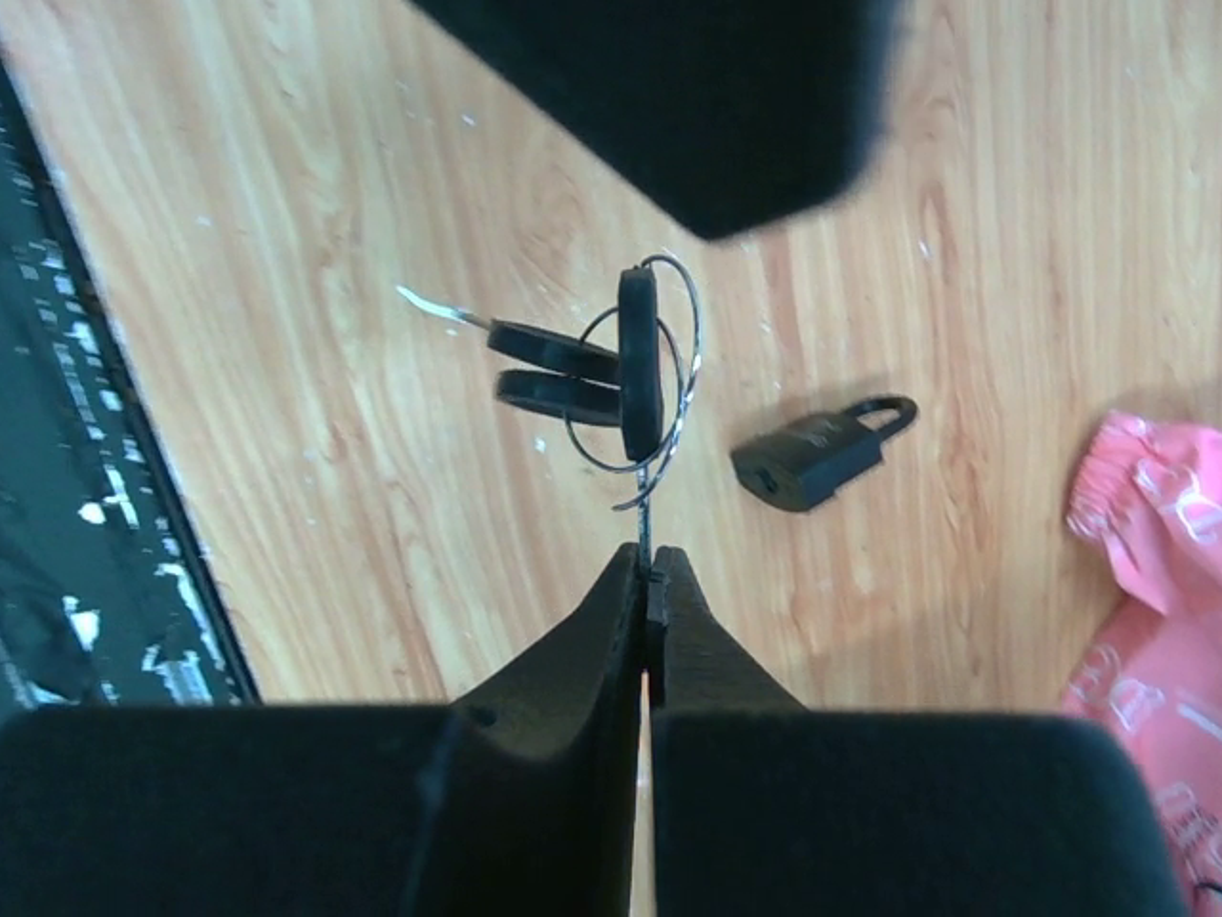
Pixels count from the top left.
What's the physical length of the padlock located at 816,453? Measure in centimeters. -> 8.7 centimeters
